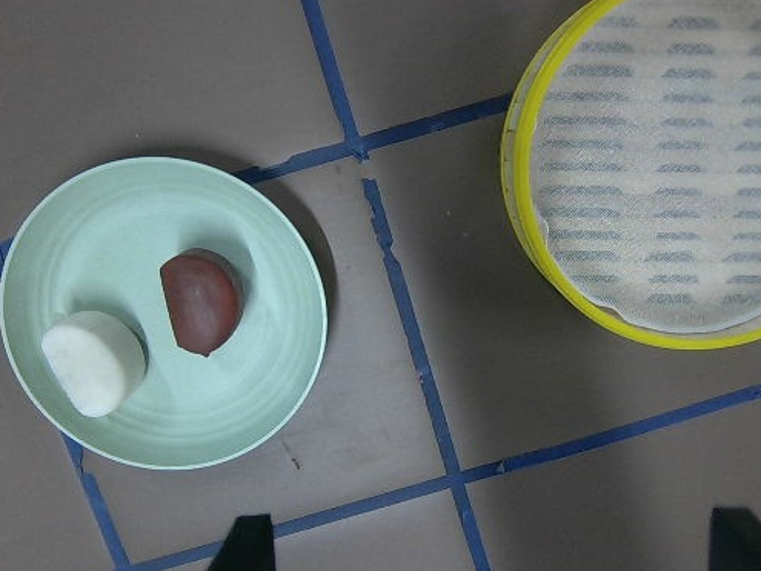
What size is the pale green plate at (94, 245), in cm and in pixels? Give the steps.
Actual size ~ 19.9 cm
Edges: (46, 197), (277, 428)
Size in pixels = sqrt((277 - 46)**2 + (428 - 197)**2) = 327 px
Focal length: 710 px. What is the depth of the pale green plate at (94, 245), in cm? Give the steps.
Depth = focal length * actual size / size in pixels = 710 * 19.9 / 327 = 43.2 cm
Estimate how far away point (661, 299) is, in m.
0.45
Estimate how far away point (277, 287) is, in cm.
46.1
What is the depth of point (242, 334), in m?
0.47
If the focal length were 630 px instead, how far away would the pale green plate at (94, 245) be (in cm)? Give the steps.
Depth = focal length * actual size / size in pixels = 630 * 19.9 / 327 = 38.3 cm
